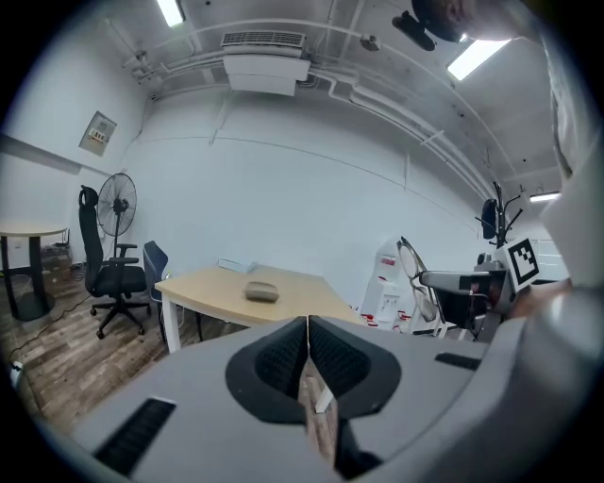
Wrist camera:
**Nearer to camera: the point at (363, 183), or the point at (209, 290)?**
the point at (209, 290)

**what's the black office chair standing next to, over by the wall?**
it's next to a large standing fan.

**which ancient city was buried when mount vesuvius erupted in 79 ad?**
pompeii was buried by the eruption, along with nearby herculaneum.

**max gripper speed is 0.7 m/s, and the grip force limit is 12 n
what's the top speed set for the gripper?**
0.7 m/s

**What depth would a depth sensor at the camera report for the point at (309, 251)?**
1.52 meters

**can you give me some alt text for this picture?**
a fisheye view from a gripper in a white-walled room with a light wood table, office chair and standing fan.

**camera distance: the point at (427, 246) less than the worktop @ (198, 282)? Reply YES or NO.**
NO

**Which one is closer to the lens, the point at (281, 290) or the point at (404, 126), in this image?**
the point at (281, 290)

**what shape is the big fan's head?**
round

